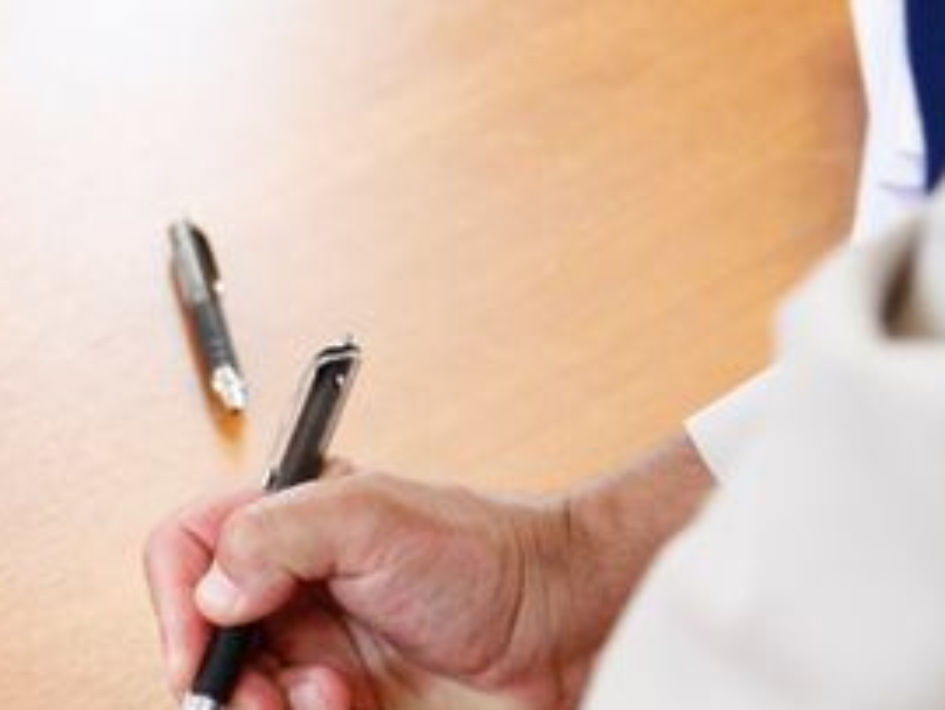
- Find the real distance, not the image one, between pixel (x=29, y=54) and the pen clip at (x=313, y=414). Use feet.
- 1.1 feet
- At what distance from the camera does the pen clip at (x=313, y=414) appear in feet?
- 4.1 feet
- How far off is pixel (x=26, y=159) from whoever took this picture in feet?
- 4.8 feet
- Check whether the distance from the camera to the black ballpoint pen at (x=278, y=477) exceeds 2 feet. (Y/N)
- Y
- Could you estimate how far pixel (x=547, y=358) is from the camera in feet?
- 4.5 feet
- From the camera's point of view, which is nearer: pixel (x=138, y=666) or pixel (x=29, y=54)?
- pixel (x=138, y=666)
